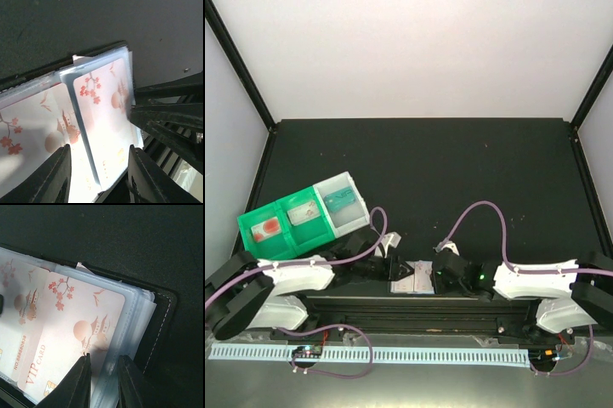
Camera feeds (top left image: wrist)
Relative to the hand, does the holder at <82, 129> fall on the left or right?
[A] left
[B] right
A
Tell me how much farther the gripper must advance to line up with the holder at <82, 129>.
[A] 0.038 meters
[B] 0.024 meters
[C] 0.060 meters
B
